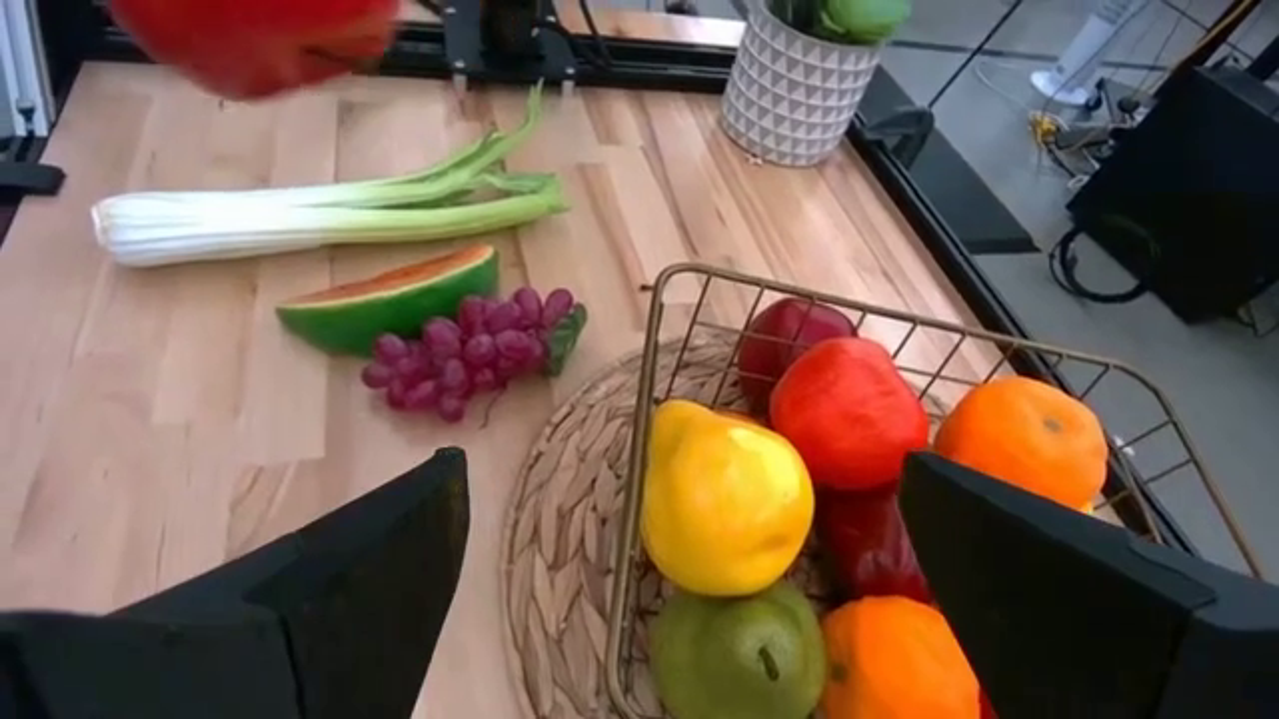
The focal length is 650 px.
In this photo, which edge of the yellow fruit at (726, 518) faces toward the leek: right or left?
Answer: left
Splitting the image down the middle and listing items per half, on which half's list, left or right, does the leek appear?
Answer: left
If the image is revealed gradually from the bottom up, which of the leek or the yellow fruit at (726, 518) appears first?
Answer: the yellow fruit
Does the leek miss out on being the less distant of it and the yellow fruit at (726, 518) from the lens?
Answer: yes
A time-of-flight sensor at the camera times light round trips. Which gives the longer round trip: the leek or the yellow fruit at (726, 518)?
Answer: the leek
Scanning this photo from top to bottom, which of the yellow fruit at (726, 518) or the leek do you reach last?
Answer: the yellow fruit
